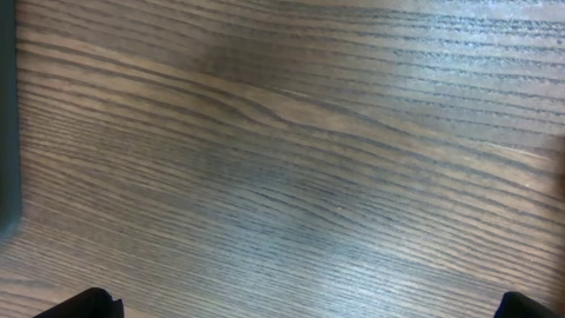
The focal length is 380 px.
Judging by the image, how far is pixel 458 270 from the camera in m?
0.202

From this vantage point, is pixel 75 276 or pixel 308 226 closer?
pixel 308 226

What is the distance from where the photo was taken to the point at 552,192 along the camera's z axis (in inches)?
7.10

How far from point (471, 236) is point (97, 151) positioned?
20.9 centimetres

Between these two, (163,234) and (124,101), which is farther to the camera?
(163,234)

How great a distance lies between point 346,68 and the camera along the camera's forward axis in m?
0.180

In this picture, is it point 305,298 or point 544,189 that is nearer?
point 544,189

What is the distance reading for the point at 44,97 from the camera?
0.696 feet

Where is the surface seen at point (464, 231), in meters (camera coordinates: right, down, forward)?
(0.095, 0.038, 0.194)

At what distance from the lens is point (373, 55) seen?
176mm

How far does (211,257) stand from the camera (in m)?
0.226

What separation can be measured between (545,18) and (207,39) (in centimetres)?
15.0

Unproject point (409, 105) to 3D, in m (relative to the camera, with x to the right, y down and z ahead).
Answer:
(0.060, -0.025, 0.180)

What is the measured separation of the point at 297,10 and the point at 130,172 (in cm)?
12.6

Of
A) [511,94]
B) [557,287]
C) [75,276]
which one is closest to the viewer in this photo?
[511,94]

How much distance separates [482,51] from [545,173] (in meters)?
0.068

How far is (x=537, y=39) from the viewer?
16.1 centimetres

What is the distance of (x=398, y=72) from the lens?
17.6 centimetres

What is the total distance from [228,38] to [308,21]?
0.039 m

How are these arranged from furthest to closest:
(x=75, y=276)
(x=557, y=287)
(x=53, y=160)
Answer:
(x=75, y=276) → (x=53, y=160) → (x=557, y=287)

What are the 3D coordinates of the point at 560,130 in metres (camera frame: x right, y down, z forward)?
(0.129, -0.013, 0.171)

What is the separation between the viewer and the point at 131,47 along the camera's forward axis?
0.640ft

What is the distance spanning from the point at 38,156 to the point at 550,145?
0.891 ft
